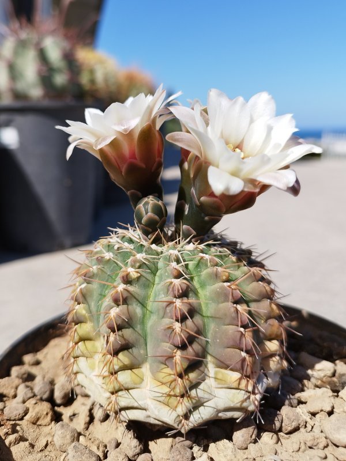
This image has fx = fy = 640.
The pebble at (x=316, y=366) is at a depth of 21.6 cm.
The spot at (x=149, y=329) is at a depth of 17.5 cm.
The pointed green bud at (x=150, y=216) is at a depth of 18.4 cm.
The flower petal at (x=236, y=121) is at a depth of 17.7 cm.
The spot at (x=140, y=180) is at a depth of 19.1 cm.
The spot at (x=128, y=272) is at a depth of 17.8 cm.
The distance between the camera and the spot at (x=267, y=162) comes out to 16.6 cm.
